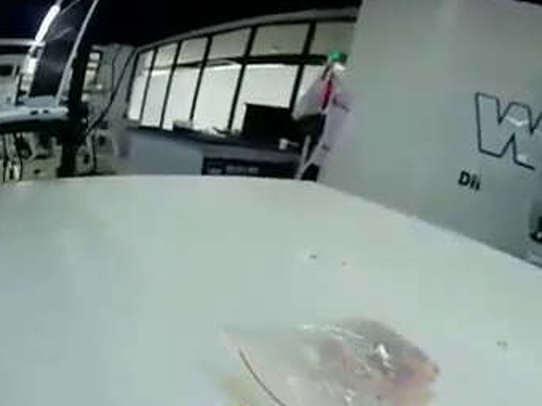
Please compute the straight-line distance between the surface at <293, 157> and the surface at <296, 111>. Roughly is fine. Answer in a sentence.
The real-world distance between the surface at <293, 157> and the surface at <296, 111> is approximately 39 cm.

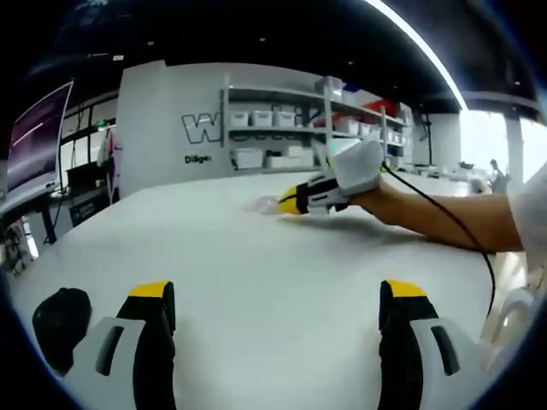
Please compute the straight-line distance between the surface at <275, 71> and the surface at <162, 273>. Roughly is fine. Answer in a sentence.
The real-world distance between the surface at <275, 71> and the surface at <162, 273> is approximately 363 cm.

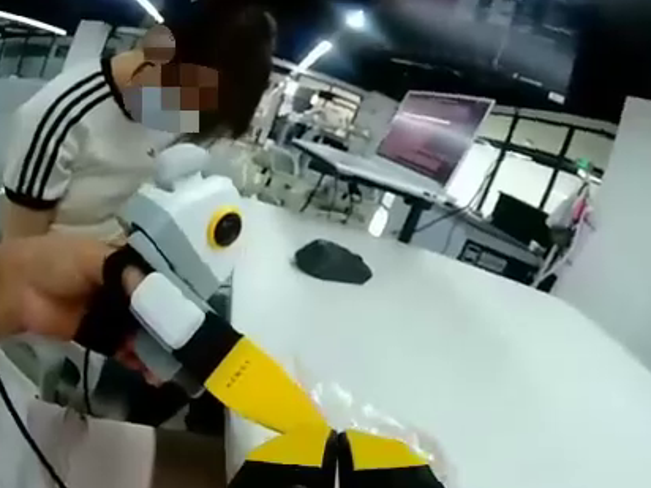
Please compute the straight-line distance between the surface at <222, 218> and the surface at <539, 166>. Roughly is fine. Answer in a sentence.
The real-world distance between the surface at <222, 218> and the surface at <539, 166> is approximately 441 cm.

